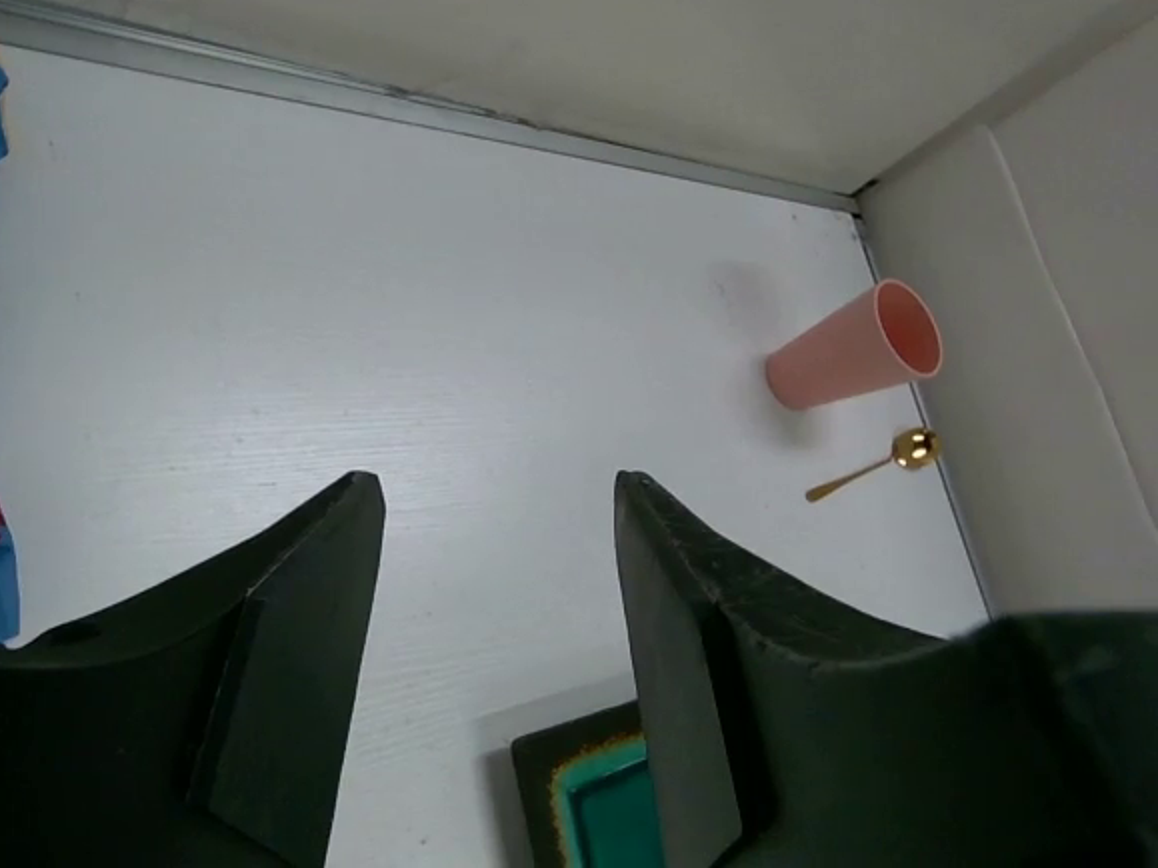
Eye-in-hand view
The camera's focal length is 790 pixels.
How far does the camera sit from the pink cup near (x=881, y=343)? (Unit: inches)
Approx. 24.2 inches.

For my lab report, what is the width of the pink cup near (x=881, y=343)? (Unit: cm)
Approx. 7.4 centimeters.

